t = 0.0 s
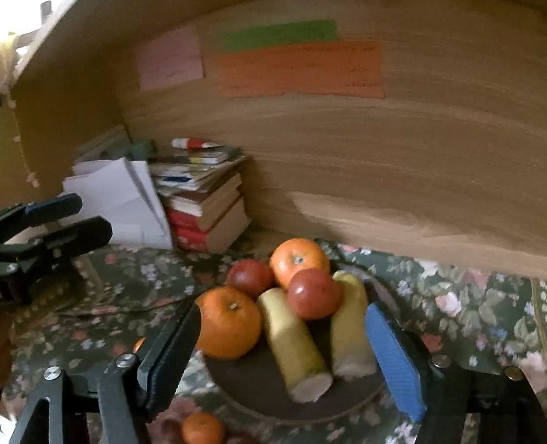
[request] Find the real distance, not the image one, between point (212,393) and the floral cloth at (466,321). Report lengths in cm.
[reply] Roughly 28.0 cm in a straight line.
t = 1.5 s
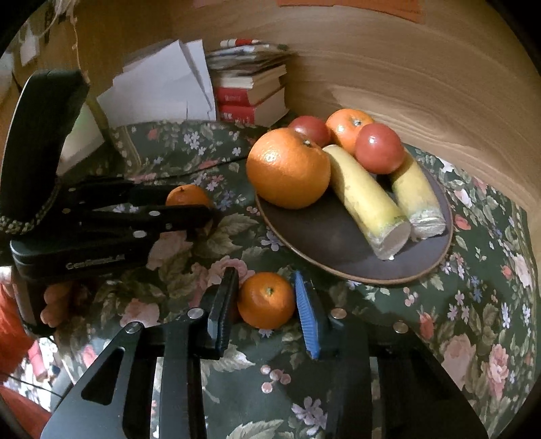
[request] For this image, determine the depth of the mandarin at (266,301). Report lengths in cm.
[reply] Estimated at 10.3 cm.
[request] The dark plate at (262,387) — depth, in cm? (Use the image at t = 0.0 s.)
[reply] The dark plate at (262,387) sits about 20.7 cm away.
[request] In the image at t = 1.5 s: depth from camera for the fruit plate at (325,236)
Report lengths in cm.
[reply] Depth: 15.5 cm.
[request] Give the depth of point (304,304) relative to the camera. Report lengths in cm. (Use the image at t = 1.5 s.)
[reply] Around 9.2 cm.
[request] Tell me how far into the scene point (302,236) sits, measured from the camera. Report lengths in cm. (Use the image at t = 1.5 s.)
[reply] Its depth is about 15.3 cm.
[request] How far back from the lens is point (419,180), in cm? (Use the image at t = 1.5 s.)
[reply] 13.9 cm from the camera.
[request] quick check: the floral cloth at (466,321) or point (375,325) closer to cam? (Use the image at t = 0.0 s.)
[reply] Point (375,325) is closer to the camera.
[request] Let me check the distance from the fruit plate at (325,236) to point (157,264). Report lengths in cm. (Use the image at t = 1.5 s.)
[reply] Roughly 13.6 cm in a straight line.
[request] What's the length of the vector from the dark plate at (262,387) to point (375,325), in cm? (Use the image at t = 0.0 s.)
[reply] About 15.5 cm apart.
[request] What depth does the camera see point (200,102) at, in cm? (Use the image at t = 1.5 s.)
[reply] 25.6 cm or so.
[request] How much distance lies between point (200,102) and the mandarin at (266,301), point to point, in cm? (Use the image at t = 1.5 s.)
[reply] My estimate is 28.2 cm.
